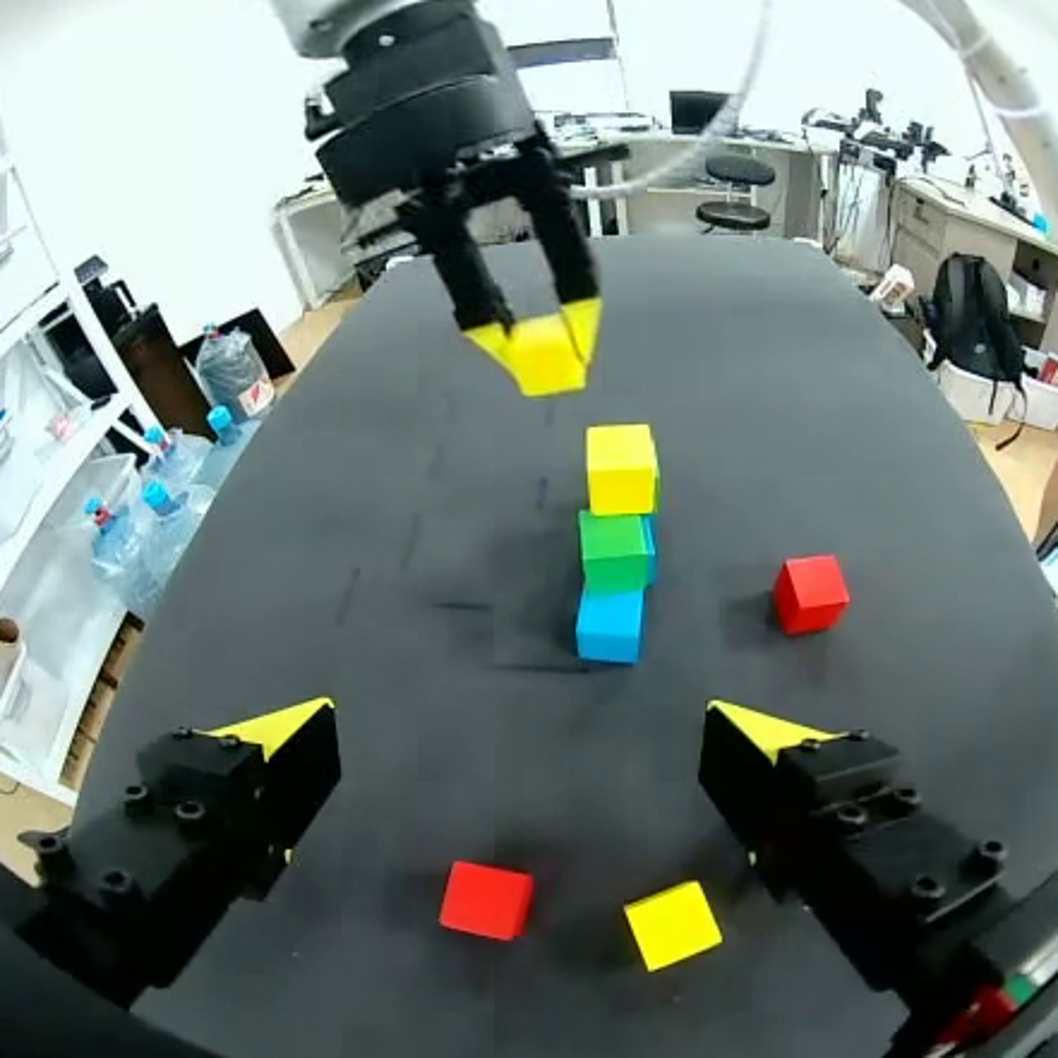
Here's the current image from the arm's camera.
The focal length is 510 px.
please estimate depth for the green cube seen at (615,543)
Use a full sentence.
Measured from the camera, the green cube seen at (615,543) is 22.7 centimetres away.
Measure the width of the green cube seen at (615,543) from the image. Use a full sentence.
The green cube seen at (615,543) is approximately 3.1 centimetres in width.
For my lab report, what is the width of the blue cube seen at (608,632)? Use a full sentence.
The blue cube seen at (608,632) has a width of 3.1 centimetres.
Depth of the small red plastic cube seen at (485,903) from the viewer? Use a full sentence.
The range from the camera to the small red plastic cube seen at (485,903) is 15.7 centimetres.
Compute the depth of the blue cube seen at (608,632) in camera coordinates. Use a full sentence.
The distance from the camera to the blue cube seen at (608,632) is 23.2 centimetres.
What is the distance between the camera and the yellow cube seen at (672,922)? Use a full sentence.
The yellow cube seen at (672,922) sits 14.1 centimetres from the camera.
